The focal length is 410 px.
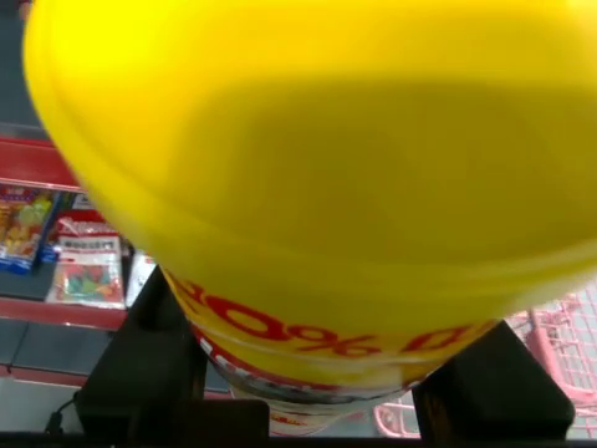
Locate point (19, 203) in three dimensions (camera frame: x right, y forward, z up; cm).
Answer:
(-48.4, 67.4, 3.5)

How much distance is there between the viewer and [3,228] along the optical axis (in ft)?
2.129

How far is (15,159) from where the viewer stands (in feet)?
0.980

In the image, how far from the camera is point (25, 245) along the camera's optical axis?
0.643m

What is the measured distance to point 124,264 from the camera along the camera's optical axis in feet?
2.170

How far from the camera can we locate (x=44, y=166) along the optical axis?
0.303m

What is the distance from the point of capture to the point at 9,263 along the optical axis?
0.629 m

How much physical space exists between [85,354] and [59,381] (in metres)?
0.087

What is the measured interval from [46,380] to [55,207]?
51.6 cm

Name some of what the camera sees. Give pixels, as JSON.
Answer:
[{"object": "chip can", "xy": [342, 187]}]

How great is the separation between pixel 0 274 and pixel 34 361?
0.417m

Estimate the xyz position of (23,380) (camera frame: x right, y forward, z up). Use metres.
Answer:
(-0.678, 0.957, -0.385)

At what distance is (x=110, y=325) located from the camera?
0.663 m

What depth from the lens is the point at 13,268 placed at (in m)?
0.633

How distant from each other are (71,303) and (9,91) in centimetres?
41.6
